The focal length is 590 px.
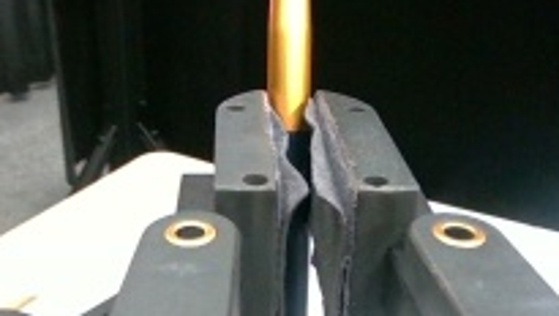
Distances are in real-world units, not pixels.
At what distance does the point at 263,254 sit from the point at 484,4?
1.042 metres

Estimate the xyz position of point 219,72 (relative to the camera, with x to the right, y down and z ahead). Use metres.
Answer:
(-0.139, -0.196, 1.357)

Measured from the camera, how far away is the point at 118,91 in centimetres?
134.7

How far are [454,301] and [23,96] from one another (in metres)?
2.833

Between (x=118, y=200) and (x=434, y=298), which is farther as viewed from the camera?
(x=118, y=200)

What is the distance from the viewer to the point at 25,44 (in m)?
2.586

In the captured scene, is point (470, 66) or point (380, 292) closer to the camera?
point (380, 292)

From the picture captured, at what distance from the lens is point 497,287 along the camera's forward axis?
0.066 meters

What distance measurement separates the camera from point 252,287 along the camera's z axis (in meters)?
0.084

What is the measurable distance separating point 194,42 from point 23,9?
1.530m

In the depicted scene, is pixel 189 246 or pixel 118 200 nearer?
pixel 189 246

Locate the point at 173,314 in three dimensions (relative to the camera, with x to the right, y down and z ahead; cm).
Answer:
(-1.1, 1.6, 6.0)

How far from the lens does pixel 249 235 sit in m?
0.082

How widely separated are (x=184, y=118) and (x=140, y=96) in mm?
122

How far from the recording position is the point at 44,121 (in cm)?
237.1

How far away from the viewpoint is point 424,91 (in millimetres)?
1108

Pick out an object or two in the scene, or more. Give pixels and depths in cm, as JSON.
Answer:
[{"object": "pen", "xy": [290, 6], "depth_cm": 11.3}]

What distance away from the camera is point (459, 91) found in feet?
3.552
